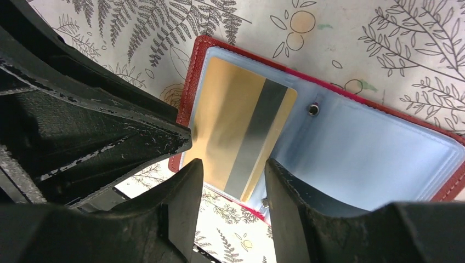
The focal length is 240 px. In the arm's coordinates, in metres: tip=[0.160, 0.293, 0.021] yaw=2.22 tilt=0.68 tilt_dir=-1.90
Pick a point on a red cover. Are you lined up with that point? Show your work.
Red cover: at (205, 42)
Going straight down, the gripper lands at: (237, 159)
Offset right in the image ≈ -0.024 m
Offset up in the image ≈ 0.072 m
Image right, in the arm's axes = (cos(yaw), sin(yaw)) = (cos(2.22), sin(2.22)) = (-0.605, 0.797)
Image up, in the arm's axes = (-sin(yaw), cos(yaw)) = (-0.797, -0.605)
Move = offset right × image right + offset up × image up = -0.024 × (-0.605, 0.797) + 0.072 × (-0.797, -0.605) = (-0.043, -0.063) m
Target = tip + move = (0.160, 0.293) + (-0.043, -0.063) = (0.117, 0.230) m
Distance to move = √((-0.043)² + (-0.063)²) = 0.076 m
Lined up (within 0.02 m)? 0.076 ≥ 0.02, so no
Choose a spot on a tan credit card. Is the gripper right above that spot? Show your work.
Tan credit card: at (246, 103)
Going straight down, the gripper lands at: (237, 159)
Offset right in the image ≈ 0.006 m
Offset up in the image ≈ 0.037 m
Image right, in the arm's axes = (cos(yaw), sin(yaw)) = (cos(2.22), sin(2.22)) = (-0.605, 0.797)
Image up, in the arm's axes = (-sin(yaw), cos(yaw)) = (-0.797, -0.605)
Move = offset right × image right + offset up × image up = 0.006 × (-0.605, 0.797) + 0.037 × (-0.797, -0.605) = (-0.033, -0.018) m
Target = tip + move = (0.160, 0.293) + (-0.033, -0.018) = (0.127, 0.275) m
Distance to move = √((-0.033)² + (-0.018)²) = 0.038 m
Lined up (within 0.02 m)? 0.038 ≥ 0.02, so no
